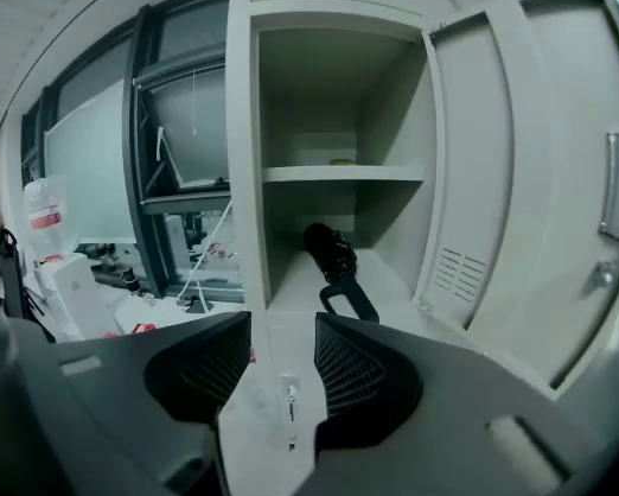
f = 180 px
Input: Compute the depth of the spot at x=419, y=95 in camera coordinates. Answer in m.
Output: Roughly 0.214 m.
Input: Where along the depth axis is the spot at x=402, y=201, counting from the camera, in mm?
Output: Maybe 333 mm.
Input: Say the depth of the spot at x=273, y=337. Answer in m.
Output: It's 0.289 m away.
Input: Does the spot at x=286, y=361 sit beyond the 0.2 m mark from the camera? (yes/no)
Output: Yes.
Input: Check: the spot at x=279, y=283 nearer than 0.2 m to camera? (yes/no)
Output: No.
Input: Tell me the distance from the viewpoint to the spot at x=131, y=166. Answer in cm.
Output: The spot at x=131, y=166 sits about 68.1 cm away.
